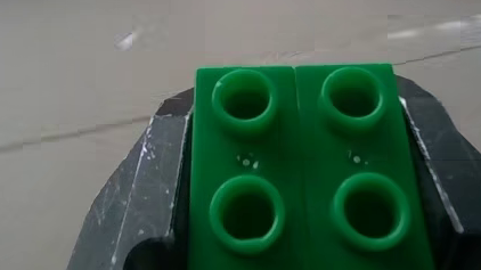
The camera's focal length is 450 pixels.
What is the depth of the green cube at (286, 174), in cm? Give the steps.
Real size ≈ 3.3 cm
Edge pixels: (192, 174), (415, 174)
Size in the image = 415 − 192 = 223 px
Depth = focal length × real size / size in the image = 450 × 3.3 / 223 = 6.7 cm
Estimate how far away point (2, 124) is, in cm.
18.4
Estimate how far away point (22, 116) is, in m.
0.19
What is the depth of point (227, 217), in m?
0.06
